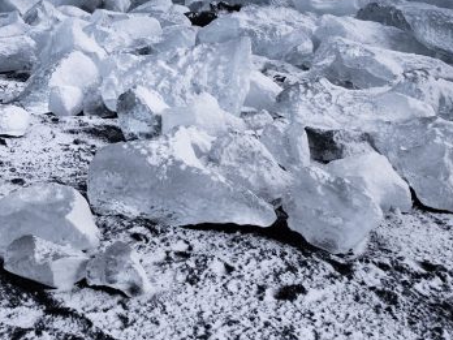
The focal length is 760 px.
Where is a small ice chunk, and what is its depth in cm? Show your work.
Pixel: (171, 185)
Edge pixels: (89, 166), (272, 210)
Size in pixels = sqrt((272 - 89)^2 + (210 - 166)^2) = 188 px
Actual size: about 49.3 cm
Depth = focal length * actual size / size in pixels = 760 * 49.3 / 188 = 199.3 cm
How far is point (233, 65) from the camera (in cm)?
293.8
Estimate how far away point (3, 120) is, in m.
2.616
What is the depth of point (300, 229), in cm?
190.5
